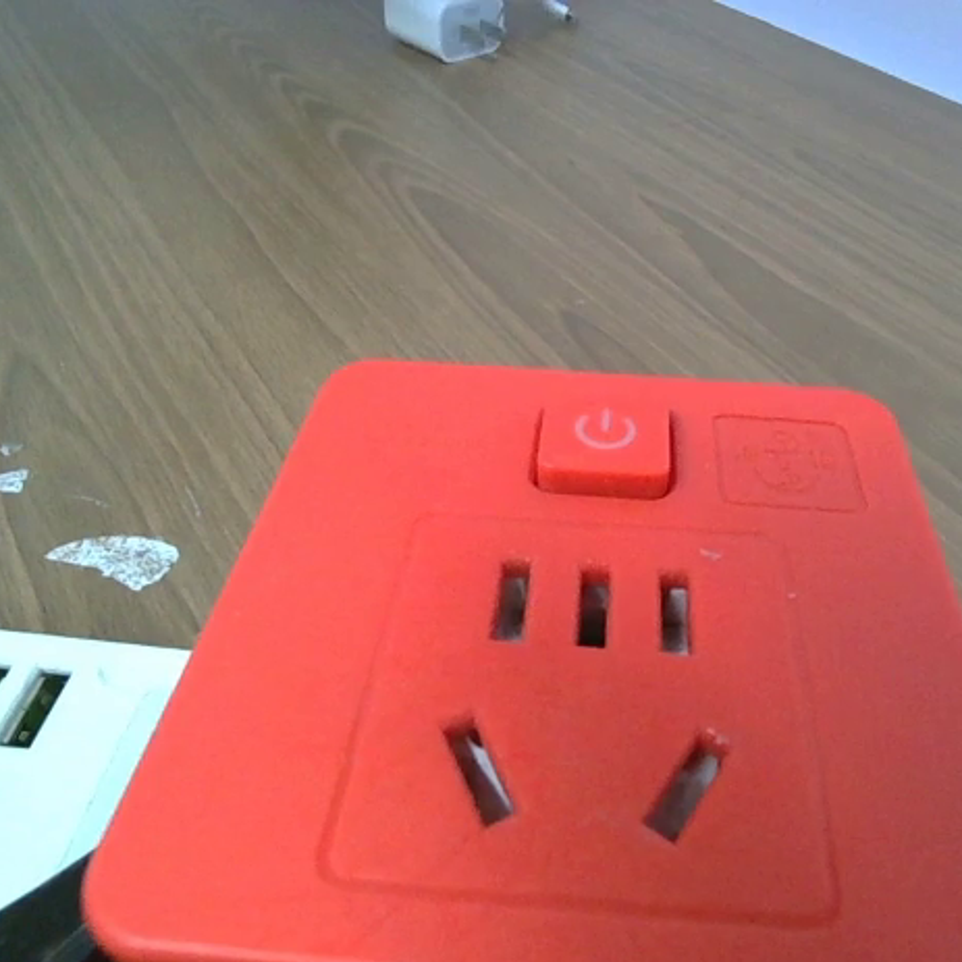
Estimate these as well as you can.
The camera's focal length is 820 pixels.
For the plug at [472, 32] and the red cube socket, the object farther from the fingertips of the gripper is the plug.
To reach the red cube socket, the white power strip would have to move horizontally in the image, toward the right.
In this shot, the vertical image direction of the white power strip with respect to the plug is down.
